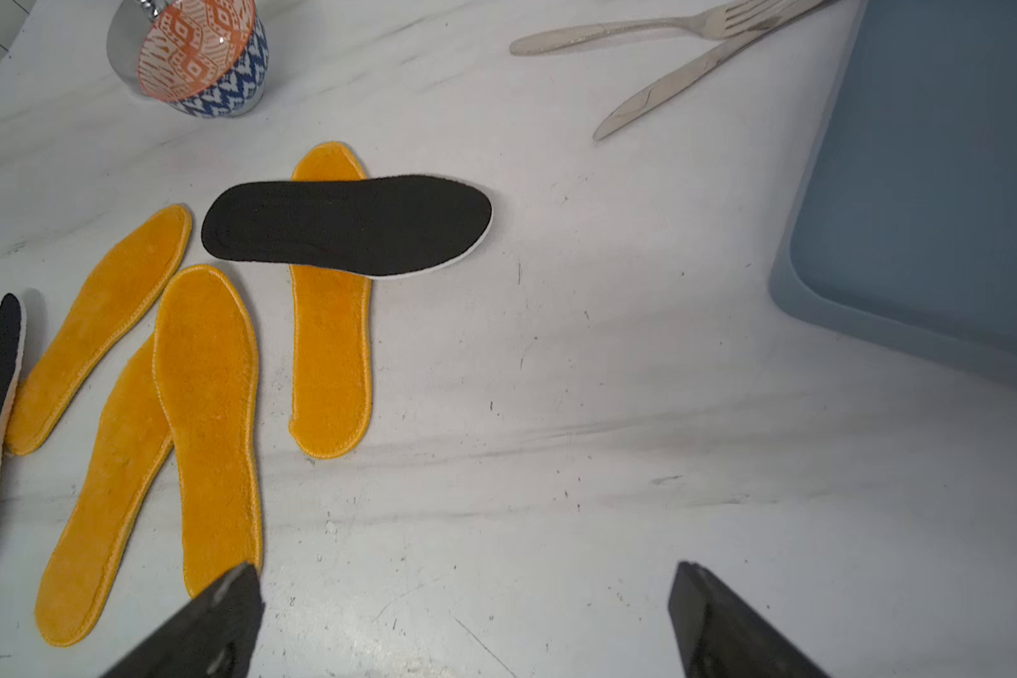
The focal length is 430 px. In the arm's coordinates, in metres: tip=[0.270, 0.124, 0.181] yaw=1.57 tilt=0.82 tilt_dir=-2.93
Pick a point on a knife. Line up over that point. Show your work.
Knife: pixel (724, 51)
Going straight down, the gripper lands at: (533, 539)
Gap right in the image ≈ 0.146 m
Gap up in the image ≈ 0.293 m
Image right, in the arm's axes = (cos(yaw), sin(yaw)) = (cos(1.57), sin(1.57)) = (0.001, 1.000)
Image up, in the arm's axes = (-sin(yaw), cos(yaw)) = (-1.000, 0.001)
Move = gap right × image right + gap up × image up = 0.146 × (0.001, 1.000) + 0.293 × (-1.000, 0.001) = (-0.293, 0.146) m
Goal = tip + move = (0.270, 0.124) + (-0.293, 0.146) = (-0.023, 0.270) m
Length of the move = √((-0.293)² + 0.146²) = 0.327 m
Lined up before the move (within 0.02 m)? 0.327 ≥ 0.02, so no
